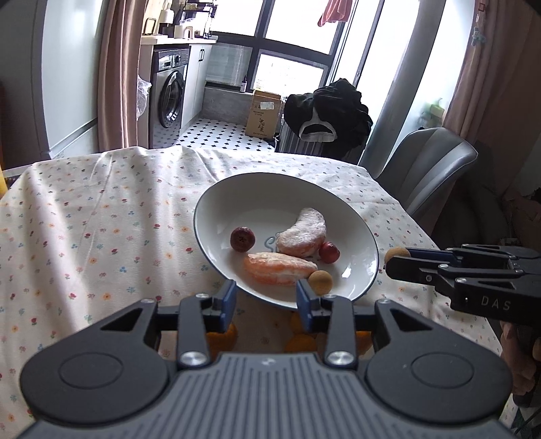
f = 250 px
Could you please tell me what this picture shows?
A black gripper is in front of a table with a spotted tablecloth, where a white dish holds peeled fruit pieces and small round fruits, with a room and windows behind.
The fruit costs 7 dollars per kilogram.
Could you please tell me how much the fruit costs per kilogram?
7 dollars
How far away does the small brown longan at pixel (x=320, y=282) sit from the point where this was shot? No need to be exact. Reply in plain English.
Approximately 23cm.
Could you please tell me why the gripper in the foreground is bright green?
It's actually black.
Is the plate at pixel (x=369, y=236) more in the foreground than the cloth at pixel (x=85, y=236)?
no
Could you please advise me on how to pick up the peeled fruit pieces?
Grip them gently, since soft peeled fruit can be squashed easily.
